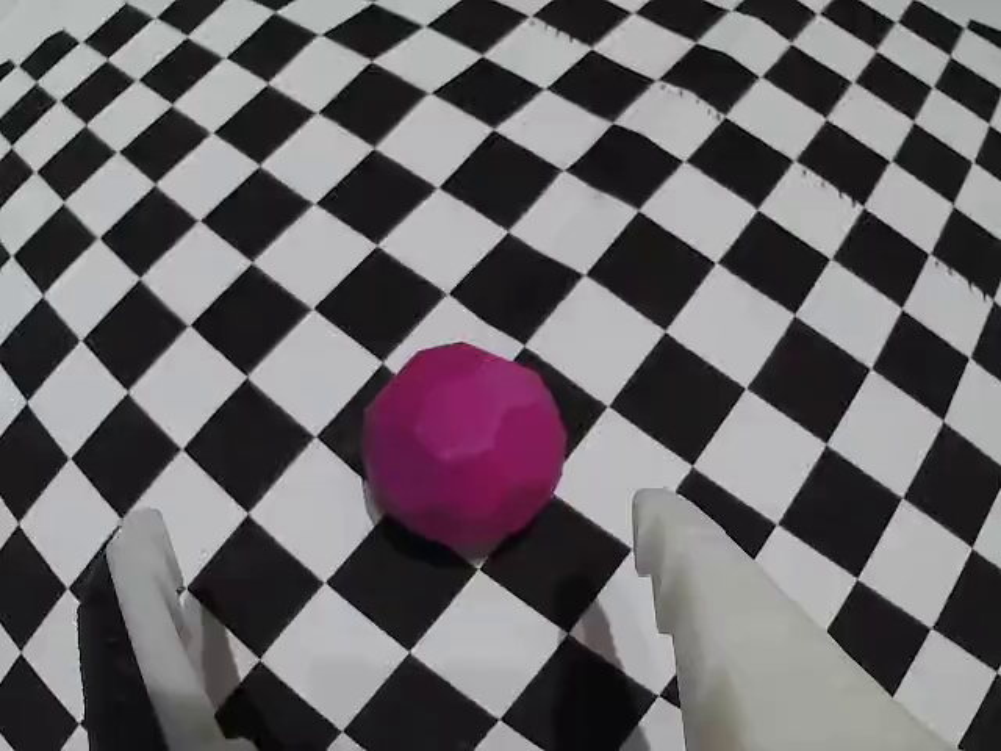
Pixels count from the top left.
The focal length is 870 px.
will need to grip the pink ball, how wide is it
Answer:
Approximately 33 millimeters.
